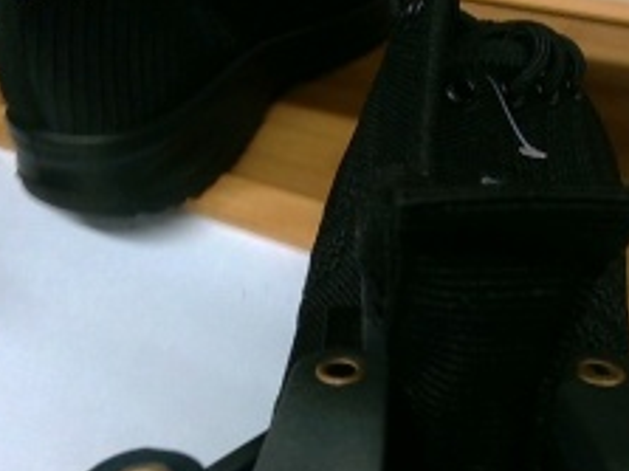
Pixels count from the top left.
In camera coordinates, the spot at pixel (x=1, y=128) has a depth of 33.1 centimetres.
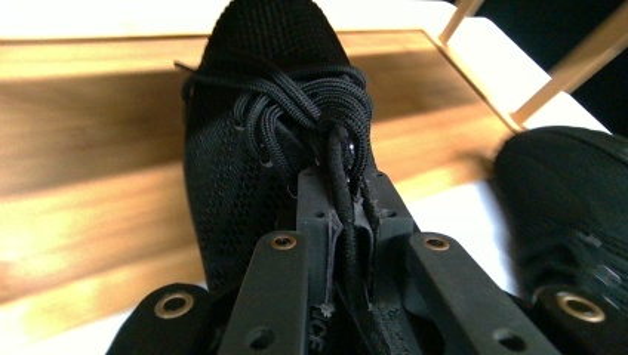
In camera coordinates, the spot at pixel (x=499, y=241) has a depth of 25.7 centimetres.
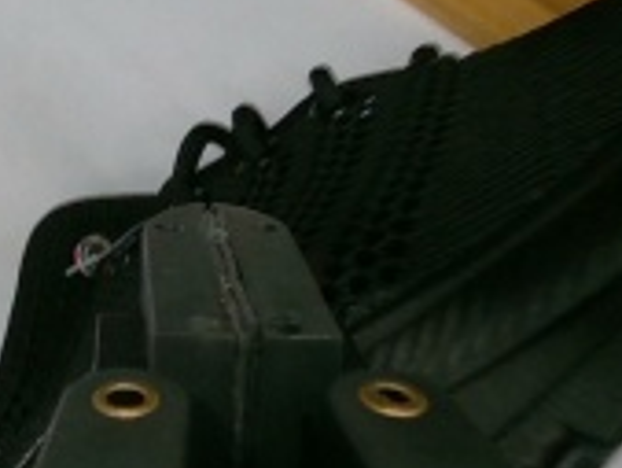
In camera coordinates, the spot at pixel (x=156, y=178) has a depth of 21.0 centimetres.
